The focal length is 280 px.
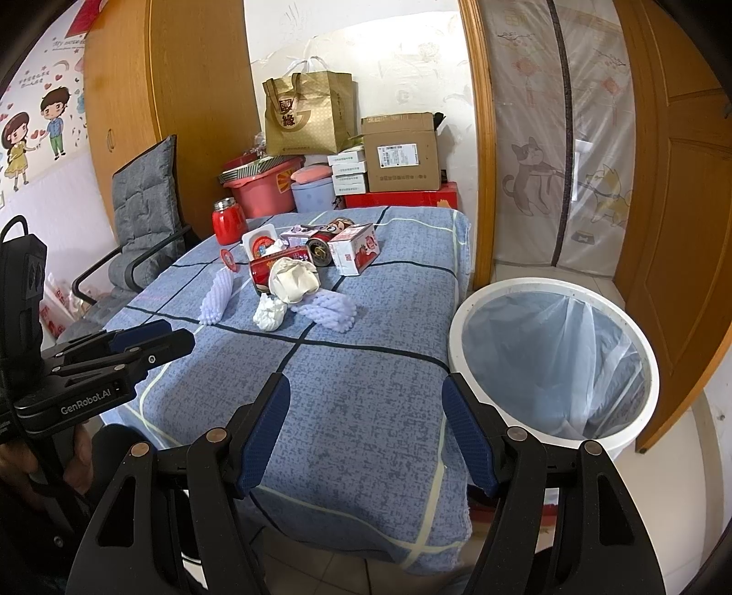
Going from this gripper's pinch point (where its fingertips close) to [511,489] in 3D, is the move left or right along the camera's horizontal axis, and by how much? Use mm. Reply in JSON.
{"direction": "right", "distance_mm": 36}

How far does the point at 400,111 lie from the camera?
0.857 meters

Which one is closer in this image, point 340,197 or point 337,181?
point 337,181

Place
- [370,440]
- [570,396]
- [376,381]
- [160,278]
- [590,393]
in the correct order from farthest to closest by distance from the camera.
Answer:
[160,278], [570,396], [590,393], [376,381], [370,440]

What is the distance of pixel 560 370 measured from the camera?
313 millimetres

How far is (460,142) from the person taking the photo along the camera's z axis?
85.3 cm

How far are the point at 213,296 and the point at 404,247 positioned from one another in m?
0.282

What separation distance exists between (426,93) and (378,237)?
0.752 m

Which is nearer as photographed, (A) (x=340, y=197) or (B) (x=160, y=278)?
(B) (x=160, y=278)

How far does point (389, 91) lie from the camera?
2.692 feet

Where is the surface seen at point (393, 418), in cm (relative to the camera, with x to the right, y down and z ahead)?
(2.2, 8.3, 20.0)

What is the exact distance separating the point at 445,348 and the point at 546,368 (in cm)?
19.6

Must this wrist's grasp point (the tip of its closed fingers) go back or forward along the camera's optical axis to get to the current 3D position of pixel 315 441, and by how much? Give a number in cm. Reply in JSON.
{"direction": "forward", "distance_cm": 5.8}

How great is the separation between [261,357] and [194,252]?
0.488 metres

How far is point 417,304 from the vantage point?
12.11 inches

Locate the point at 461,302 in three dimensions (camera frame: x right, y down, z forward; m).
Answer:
(0.122, -0.006, 0.337)

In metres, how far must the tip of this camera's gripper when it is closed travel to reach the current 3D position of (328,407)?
0.096

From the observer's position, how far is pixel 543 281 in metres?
0.310

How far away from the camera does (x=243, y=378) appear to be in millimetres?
248

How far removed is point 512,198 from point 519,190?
59 mm

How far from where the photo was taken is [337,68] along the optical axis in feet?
2.642

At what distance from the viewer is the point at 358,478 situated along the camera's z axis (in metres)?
0.166

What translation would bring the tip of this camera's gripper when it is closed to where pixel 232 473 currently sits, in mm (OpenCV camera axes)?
(-37, 9, -68)

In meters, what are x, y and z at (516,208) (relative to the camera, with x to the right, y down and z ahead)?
(0.736, -0.477, 1.152)

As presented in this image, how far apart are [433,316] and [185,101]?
1.104 metres

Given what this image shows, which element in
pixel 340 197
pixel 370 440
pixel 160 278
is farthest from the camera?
pixel 340 197
